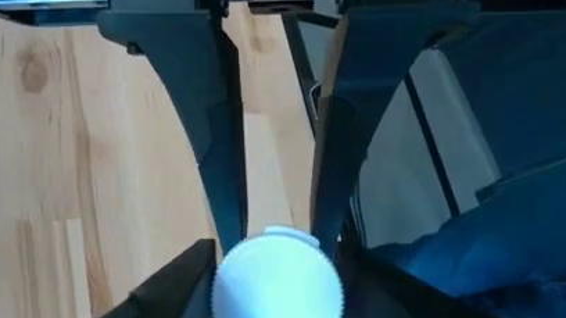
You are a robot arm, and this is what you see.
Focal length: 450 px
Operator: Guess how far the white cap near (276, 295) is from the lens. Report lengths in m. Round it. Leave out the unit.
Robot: 0.09
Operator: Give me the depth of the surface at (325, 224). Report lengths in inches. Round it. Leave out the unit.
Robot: 6
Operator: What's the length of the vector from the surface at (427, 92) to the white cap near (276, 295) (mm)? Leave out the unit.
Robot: 2330
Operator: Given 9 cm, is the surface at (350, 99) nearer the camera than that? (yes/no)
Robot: no
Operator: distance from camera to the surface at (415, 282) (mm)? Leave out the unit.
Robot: 83
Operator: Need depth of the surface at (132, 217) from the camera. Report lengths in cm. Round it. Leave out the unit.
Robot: 31
